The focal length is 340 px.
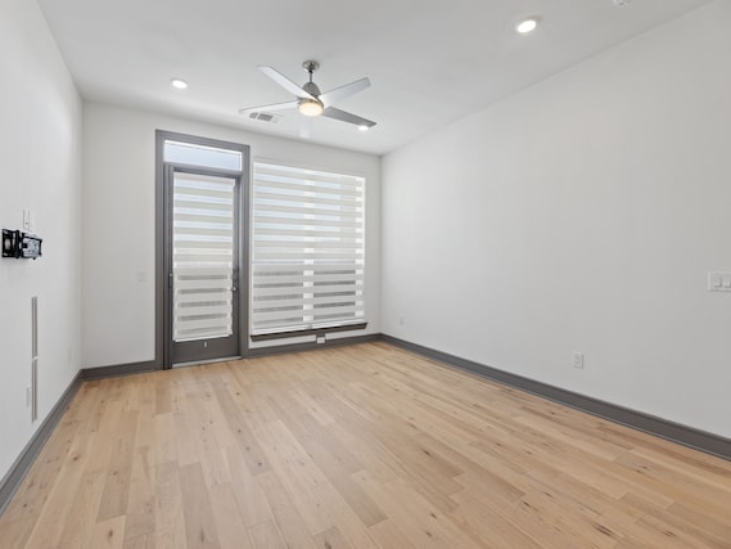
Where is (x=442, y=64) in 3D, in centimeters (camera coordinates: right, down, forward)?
(67, -184, 300)

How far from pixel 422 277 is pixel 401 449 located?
9.05 ft

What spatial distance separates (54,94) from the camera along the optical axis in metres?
2.59

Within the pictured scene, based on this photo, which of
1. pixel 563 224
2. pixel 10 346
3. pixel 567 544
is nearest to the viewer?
pixel 567 544

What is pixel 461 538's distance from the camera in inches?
61.8

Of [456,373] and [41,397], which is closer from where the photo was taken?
[41,397]

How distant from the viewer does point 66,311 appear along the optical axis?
2967mm

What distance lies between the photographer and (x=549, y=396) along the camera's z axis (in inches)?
127

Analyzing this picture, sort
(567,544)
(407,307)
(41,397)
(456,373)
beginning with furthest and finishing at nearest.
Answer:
(407,307) > (456,373) > (41,397) > (567,544)

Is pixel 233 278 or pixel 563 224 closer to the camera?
pixel 563 224

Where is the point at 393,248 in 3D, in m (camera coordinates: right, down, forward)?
(0.43, -0.40, 5.31)

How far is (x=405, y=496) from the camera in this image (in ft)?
6.02

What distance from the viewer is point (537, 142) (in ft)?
11.0

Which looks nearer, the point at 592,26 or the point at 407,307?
the point at 592,26

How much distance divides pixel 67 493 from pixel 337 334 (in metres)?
3.60

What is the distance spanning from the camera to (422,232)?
4756 millimetres

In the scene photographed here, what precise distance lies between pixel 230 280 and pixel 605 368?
13.5ft

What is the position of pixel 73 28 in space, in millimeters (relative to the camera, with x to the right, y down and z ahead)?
(-2179, -1830, 2458)

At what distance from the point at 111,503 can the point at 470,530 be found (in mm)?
1835

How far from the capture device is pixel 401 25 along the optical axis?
249 centimetres

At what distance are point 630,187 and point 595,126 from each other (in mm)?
613

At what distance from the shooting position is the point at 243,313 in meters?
4.40

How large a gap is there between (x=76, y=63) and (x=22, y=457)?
3.11m
